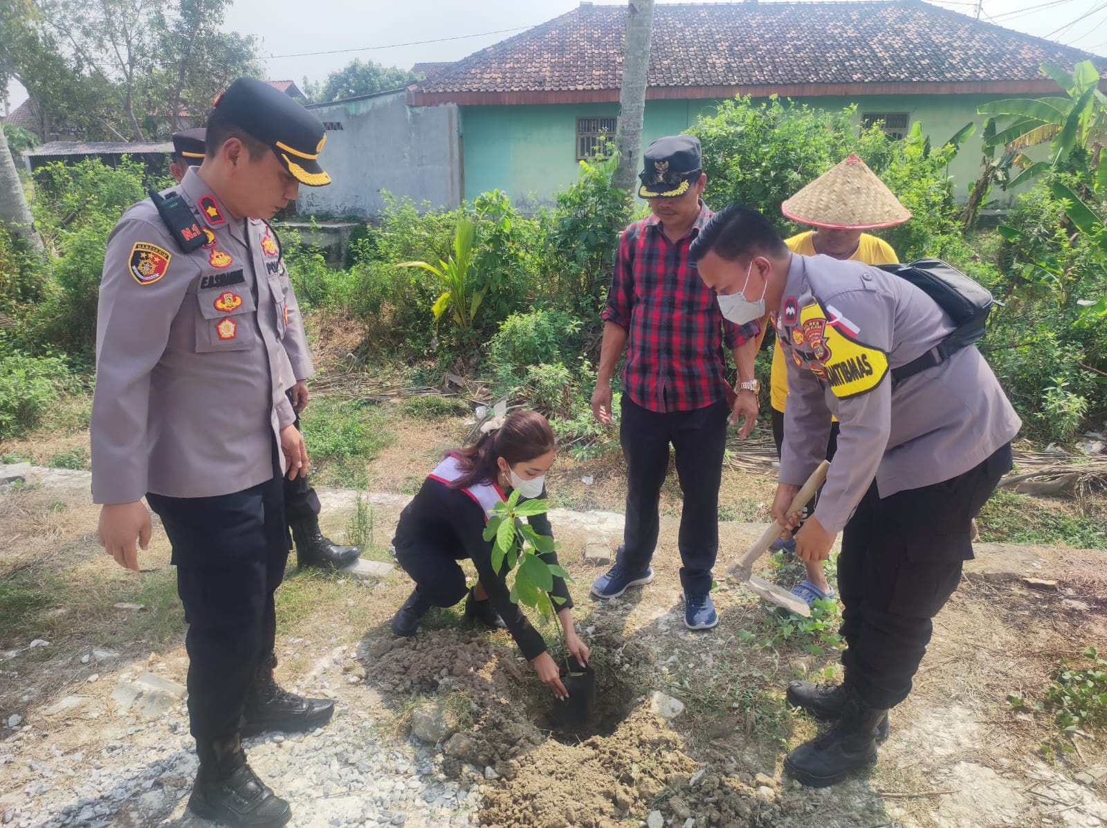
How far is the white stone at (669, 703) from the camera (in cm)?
245.8
